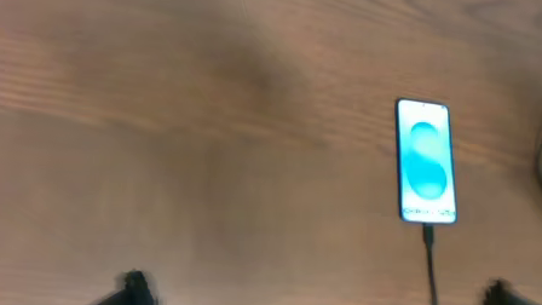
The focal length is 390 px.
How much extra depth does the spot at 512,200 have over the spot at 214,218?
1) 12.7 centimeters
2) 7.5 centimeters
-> 2
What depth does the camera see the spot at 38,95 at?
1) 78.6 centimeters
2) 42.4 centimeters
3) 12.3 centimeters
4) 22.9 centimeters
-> 2
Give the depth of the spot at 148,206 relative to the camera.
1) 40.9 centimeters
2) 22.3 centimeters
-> 1
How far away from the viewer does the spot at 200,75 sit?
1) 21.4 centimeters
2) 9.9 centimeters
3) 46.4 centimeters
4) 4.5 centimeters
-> 3
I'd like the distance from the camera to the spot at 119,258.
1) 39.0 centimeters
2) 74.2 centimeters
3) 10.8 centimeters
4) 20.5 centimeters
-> 1
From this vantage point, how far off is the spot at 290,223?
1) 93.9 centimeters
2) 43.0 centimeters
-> 2
